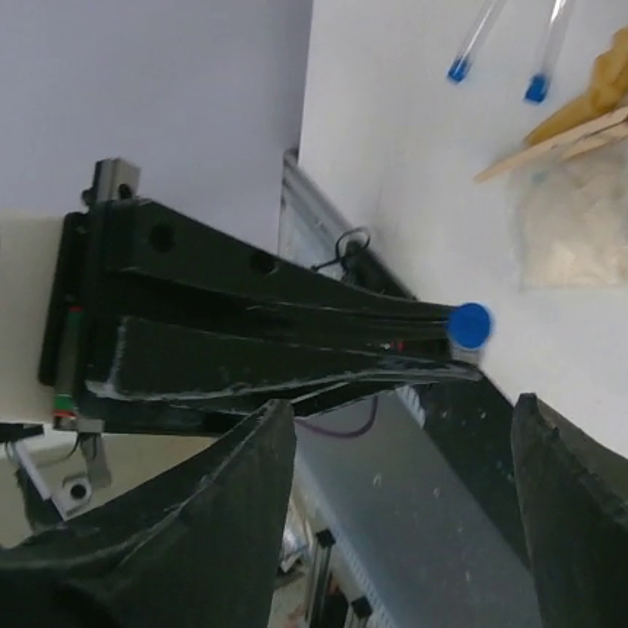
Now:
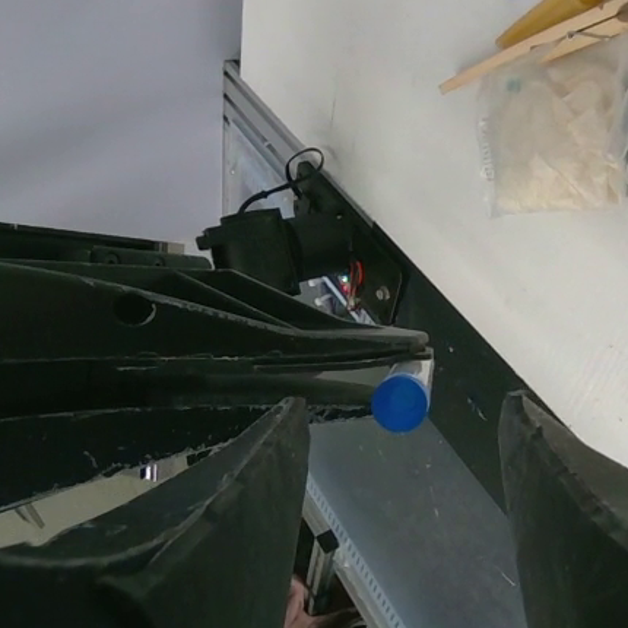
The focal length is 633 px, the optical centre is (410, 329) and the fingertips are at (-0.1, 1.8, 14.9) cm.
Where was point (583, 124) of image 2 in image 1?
[598, 212]
